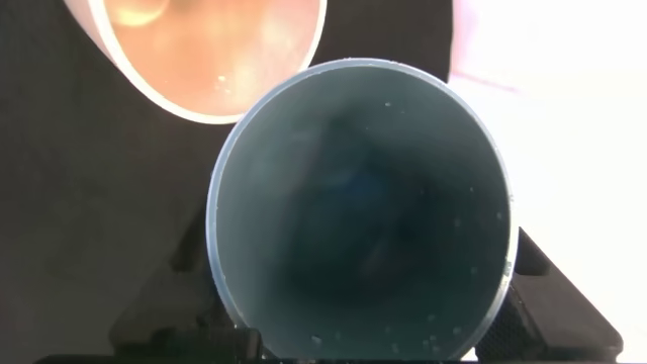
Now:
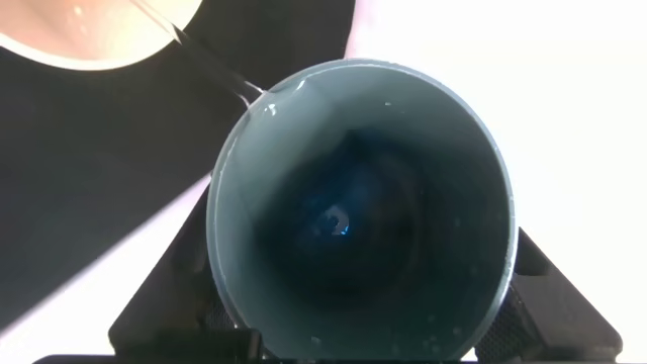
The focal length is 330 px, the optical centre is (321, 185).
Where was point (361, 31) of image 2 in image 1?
[463, 35]
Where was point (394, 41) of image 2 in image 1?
[504, 34]
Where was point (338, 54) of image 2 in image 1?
[442, 65]
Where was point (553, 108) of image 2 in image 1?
out of view
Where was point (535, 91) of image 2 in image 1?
out of view
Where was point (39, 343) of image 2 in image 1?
out of view
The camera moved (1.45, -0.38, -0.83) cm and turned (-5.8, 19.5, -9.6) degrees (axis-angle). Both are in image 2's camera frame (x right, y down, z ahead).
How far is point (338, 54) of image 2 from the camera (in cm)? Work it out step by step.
Same point in image 1: (442, 65)
Lens distortion: small
Corrected for the turn = (442, 65) rotated by (5.8, -19.5, 9.6) degrees = (347, 48)
Shift in x = 347 - 338 = 9 px, too small to triangulate
Depth by eye: about 44.7 cm
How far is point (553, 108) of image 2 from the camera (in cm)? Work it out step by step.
Same point in image 1: out of view, so can't triangulate
Depth by eye: about 48.8 cm
